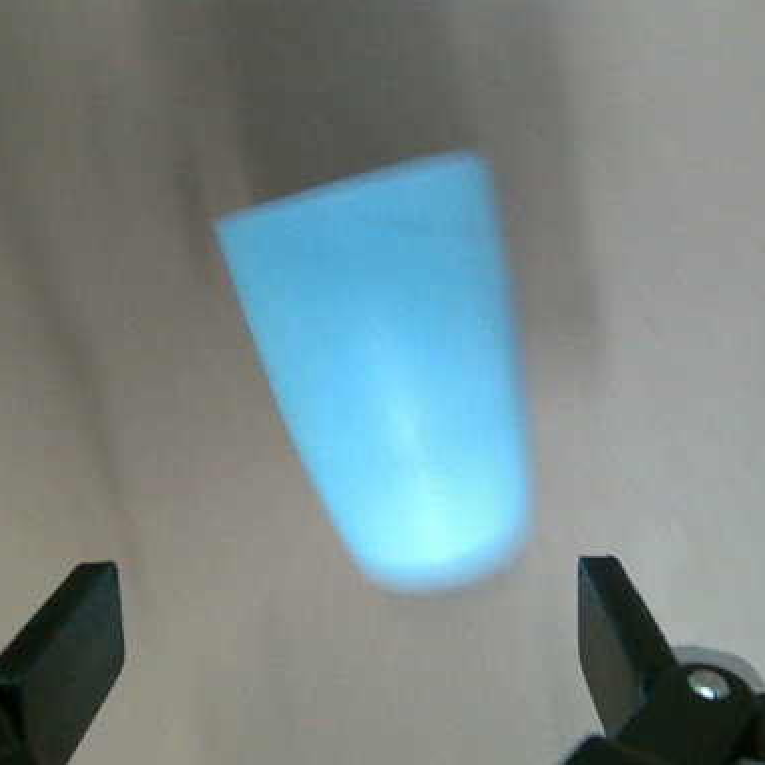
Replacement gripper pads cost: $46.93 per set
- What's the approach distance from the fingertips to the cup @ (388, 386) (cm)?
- 3.2 centimeters
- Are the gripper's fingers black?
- Yes, the gripper's fingers are black.
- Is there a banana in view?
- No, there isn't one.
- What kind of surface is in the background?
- A plain, greyish-beige surface
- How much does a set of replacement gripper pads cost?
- A set of replacement gripper pads costs $46.93.
